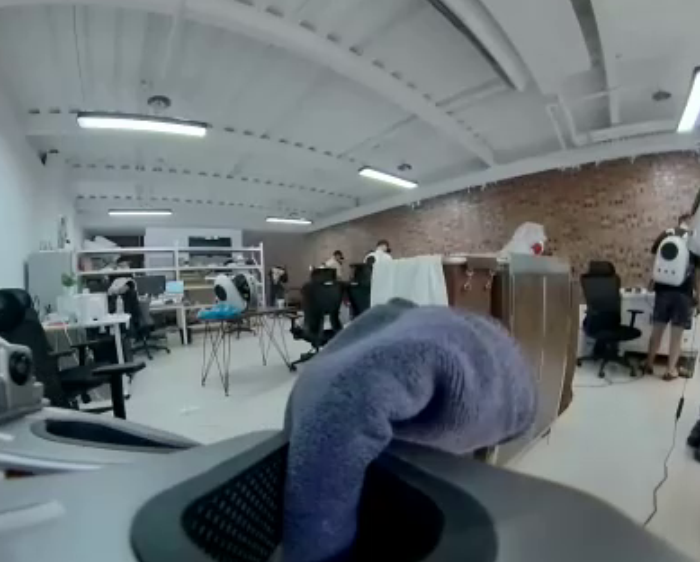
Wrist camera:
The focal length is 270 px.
Q: Find the depth of the cloth at 396,386.
A: Roughly 0.08 m from the viewpoint.
Q: Am I right that point 324,208 is closer to the camera than point 515,170, or not?
A: No.
Q: How much more distant than point 184,290 is point 261,215?
A: Approximately 0.84 m.
Q: Along the camera's viewing axis, how much farther is point 258,218 than point 418,388?
A: 5.20 m behind.
Q: Find the depth of point 254,141.
A: Somewhere near 3.12 m.
